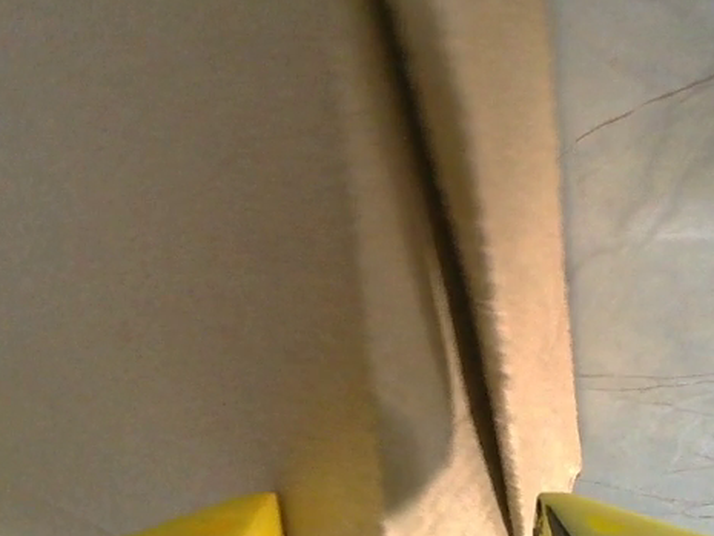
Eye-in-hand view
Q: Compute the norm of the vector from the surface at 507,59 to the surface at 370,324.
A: Around 1.8 in, point to point.
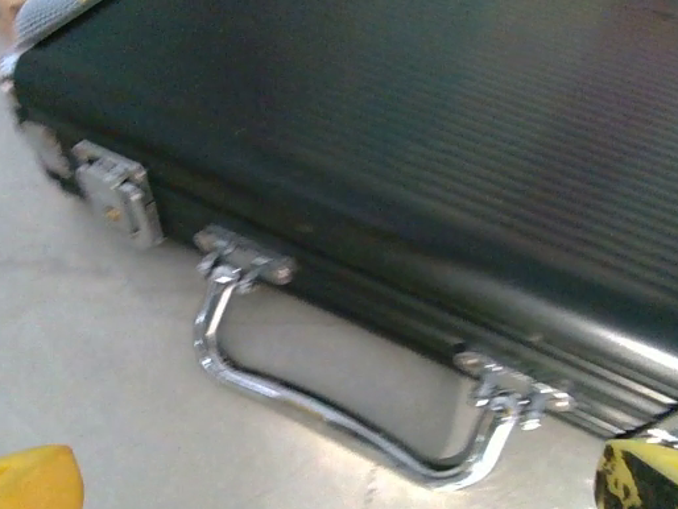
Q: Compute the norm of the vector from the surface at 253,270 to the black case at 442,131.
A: Around 2.9 in, point to point.
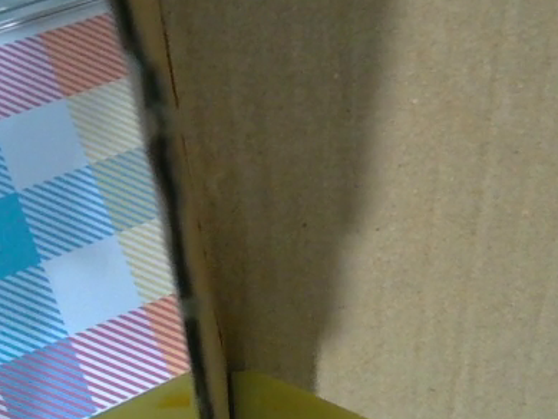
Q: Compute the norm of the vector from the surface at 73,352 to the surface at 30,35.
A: Around 14.8 in, point to point.
